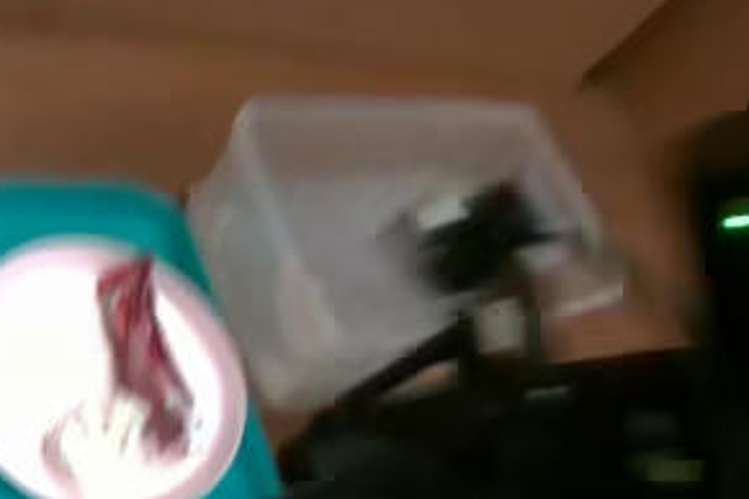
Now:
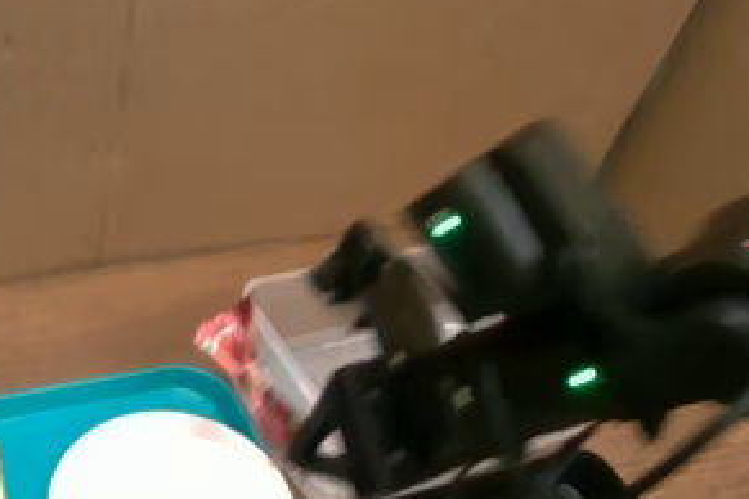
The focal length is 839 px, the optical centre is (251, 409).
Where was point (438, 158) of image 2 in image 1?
out of view
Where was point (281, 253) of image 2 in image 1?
[265, 63]
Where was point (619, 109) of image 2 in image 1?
out of view
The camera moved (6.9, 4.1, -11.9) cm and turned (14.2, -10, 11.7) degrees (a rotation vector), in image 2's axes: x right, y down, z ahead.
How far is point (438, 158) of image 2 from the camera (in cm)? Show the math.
Same point in image 1: out of view, so can't triangulate
Depth ~ 92.2 cm
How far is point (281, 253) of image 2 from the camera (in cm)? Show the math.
Same point in image 1: (265, 63)
Lens distortion: small
Corrected for the turn = (265, 63) rotated by (-14.2, 10, -11.7) degrees = (360, 274)
Parallax in x = 360 - 281 = 79 px
Pixels from centre = 360 - 251 = 109 px
Depth = (focal length * move right - pixels from centre * move ahead) / parallax = (839 * 6.9 - 109 * (-11.9)) / 79 = (5789.1 - (-1297.1)) / 79 = 7086.2 / 79 = 89.7 cm
